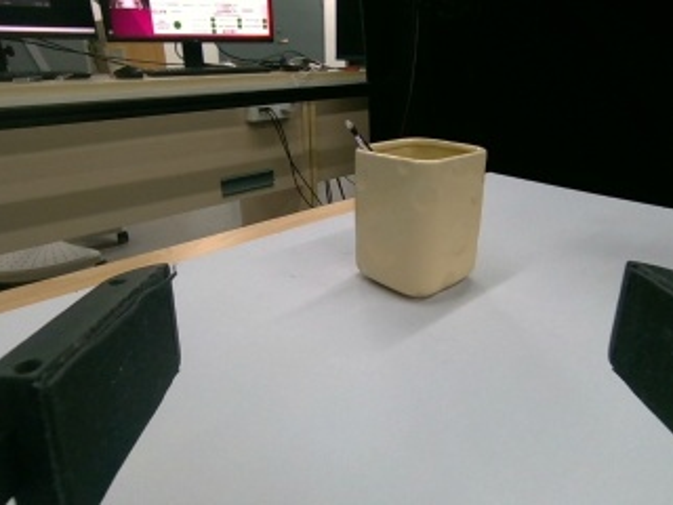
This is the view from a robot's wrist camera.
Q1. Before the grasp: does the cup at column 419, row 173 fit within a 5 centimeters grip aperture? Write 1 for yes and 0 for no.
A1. 0

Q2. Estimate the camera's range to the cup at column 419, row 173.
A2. Estimated at 31.2 centimeters.

